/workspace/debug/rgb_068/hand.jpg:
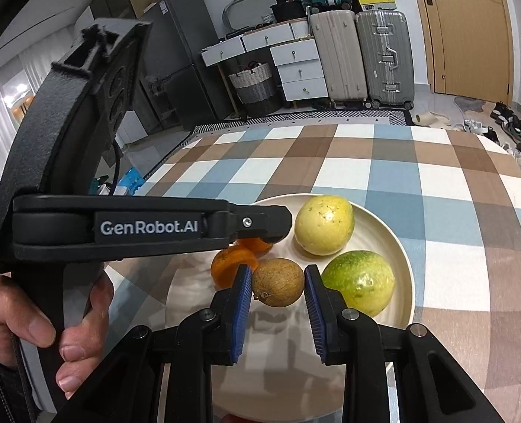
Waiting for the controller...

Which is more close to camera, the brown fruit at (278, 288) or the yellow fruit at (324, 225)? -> brown fruit
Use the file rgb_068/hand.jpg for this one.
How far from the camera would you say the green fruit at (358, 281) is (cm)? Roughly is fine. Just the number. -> 12
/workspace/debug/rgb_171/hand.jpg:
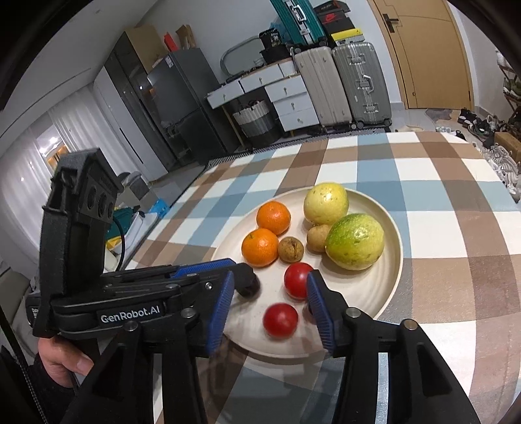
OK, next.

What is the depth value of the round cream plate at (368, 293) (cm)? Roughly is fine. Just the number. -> 15
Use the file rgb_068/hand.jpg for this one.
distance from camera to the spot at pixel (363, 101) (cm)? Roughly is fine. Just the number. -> 155
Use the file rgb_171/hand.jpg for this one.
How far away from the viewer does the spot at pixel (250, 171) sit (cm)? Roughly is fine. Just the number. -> 45
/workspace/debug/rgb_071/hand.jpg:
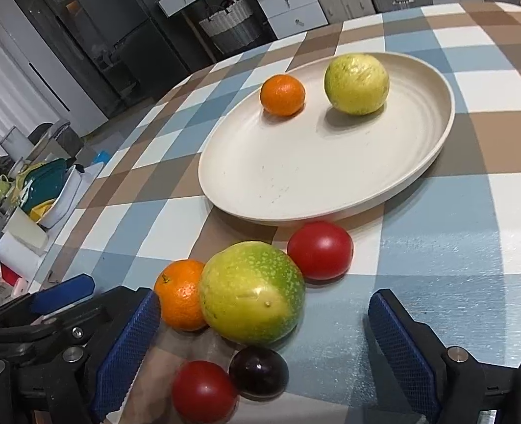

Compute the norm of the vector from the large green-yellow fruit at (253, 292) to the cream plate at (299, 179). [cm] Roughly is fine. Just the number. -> 11
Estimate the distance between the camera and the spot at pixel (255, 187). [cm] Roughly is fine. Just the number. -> 22
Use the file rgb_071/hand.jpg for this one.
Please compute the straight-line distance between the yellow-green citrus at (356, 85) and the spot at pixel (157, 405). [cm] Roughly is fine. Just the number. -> 25
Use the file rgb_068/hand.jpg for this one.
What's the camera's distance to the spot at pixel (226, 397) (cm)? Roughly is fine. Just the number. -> 13
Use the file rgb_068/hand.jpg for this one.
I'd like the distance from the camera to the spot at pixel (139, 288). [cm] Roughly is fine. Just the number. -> 25
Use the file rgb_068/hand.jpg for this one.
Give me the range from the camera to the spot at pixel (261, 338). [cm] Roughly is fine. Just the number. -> 16
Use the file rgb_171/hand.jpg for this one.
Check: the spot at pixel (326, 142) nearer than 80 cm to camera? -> yes
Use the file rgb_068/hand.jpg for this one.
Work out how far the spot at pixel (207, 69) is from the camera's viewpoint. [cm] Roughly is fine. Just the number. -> 204
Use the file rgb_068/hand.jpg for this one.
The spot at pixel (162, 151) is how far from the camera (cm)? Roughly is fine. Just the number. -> 241
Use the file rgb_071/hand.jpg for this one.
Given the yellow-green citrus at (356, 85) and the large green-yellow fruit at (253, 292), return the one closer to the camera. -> large green-yellow fruit
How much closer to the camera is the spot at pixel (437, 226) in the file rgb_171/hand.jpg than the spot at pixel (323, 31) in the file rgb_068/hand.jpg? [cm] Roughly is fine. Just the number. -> 109
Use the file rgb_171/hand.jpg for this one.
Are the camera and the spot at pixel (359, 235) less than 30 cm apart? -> yes
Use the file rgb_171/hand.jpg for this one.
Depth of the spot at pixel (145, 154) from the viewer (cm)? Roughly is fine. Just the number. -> 301
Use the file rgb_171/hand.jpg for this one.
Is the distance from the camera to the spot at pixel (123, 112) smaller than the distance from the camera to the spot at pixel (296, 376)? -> no
